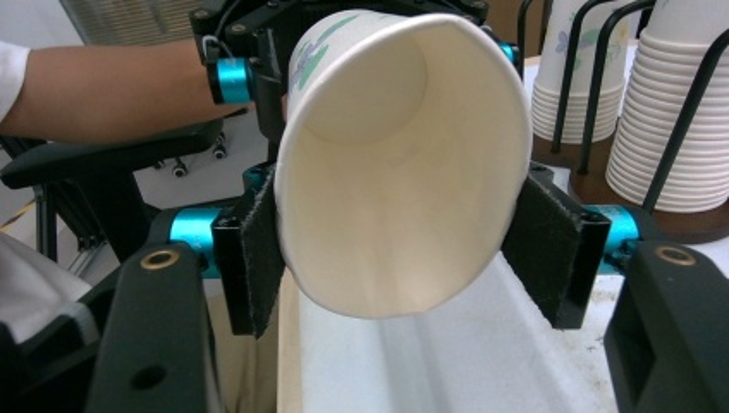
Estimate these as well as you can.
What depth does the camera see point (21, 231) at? 1605 mm
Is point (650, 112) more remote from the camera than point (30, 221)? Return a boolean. false
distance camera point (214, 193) 1720 mm
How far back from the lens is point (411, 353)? 208 mm
